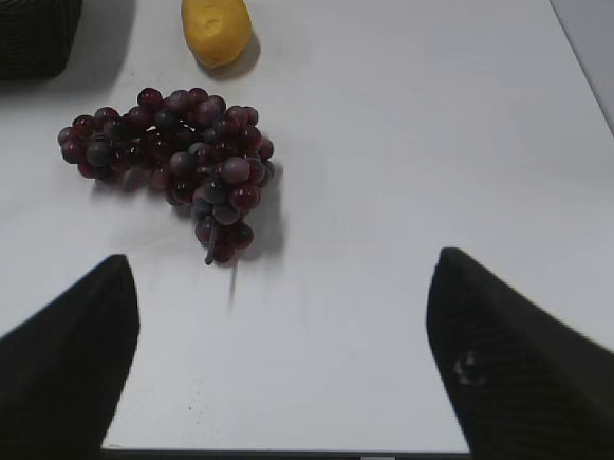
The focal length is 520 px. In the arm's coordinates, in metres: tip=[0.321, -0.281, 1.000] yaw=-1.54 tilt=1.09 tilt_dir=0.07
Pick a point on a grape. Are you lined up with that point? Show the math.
Grape: at (237, 168)
Where the gripper would land, going straight down: below the image
Gap right in the image ≈ -0.037 m
Gap up in the image ≈ 0.152 m
Image right, in the arm's axes = (cos(yaw), sin(yaw)) = (cos(-1.54), sin(-1.54)) = (0.031, -1.000)
Image up, in the arm's axes = (-sin(yaw), cos(yaw)) = (1.000, 0.031)
Move = gap right × image right + gap up × image up = -0.037 × (0.031, -1.000) + 0.152 × (1.000, 0.031) = (0.151, 0.042) m
New position = tip + move = (0.321, -0.281) + (0.151, 0.042) = (0.472, -0.239) m
Length of the move = √(0.151² + 0.042²) = 0.157 m
Lined up (within 0.02 m)? 0.157 ≥ 0.02, so no
